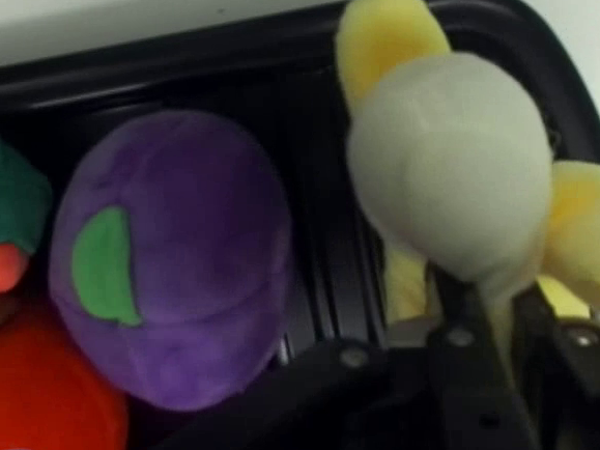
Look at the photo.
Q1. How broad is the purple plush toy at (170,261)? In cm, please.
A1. 6.1 cm

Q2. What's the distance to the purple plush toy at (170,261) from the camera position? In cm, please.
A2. 18.1 cm

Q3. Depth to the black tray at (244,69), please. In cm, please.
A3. 22.1 cm

